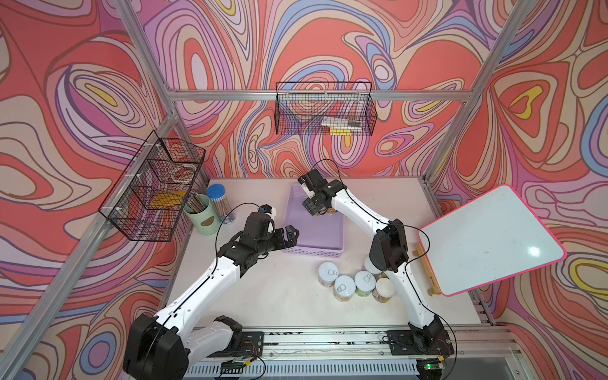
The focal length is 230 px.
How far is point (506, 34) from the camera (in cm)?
74.6
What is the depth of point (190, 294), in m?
0.46
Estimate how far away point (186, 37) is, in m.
0.77
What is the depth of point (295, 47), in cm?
80.9
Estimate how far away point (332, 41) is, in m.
0.80
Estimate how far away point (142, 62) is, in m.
0.79
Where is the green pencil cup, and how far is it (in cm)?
(198, 208), 93.4 cm
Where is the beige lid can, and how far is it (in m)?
(385, 288), 0.798 m
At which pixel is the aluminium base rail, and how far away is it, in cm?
(329, 354), 74.4 cm
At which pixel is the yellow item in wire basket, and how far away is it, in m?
(162, 199), 0.728 m
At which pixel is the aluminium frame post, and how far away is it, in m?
(517, 19), 0.714 m
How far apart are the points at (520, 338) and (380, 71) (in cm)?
102.2
